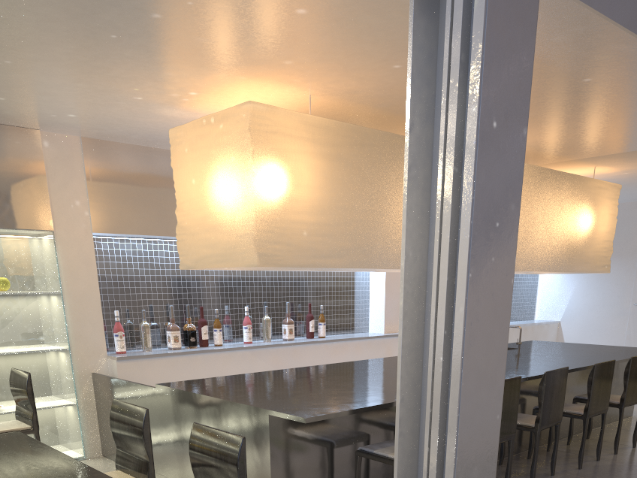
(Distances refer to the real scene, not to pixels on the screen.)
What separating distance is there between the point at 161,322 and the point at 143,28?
1.56 metres

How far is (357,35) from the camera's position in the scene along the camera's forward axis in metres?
1.69

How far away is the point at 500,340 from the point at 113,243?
2046mm

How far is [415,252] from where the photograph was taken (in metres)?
1.29

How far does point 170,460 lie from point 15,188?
1119 mm

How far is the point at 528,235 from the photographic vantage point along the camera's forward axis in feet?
9.54

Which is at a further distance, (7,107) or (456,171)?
(7,107)

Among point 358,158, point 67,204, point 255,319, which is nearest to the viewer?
point 358,158

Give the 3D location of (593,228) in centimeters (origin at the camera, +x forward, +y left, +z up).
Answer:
(329, -134, 4)

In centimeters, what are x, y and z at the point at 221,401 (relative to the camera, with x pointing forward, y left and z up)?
(186, 30, -46)

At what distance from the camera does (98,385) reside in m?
2.55

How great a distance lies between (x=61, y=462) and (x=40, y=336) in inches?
48.8

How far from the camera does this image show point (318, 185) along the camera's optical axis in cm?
210

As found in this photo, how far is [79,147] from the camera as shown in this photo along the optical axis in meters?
2.69

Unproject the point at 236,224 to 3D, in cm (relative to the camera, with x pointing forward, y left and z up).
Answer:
(199, 24, 4)

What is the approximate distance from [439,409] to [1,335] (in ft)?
6.11

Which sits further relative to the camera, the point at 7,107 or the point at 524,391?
the point at 524,391

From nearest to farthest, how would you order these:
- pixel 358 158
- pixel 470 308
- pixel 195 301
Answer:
pixel 470 308, pixel 358 158, pixel 195 301

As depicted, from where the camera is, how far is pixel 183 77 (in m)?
1.99

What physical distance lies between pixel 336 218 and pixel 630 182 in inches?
94.4

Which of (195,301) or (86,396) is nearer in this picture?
(86,396)

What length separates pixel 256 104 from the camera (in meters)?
1.97

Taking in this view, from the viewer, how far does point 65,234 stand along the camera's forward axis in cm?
261
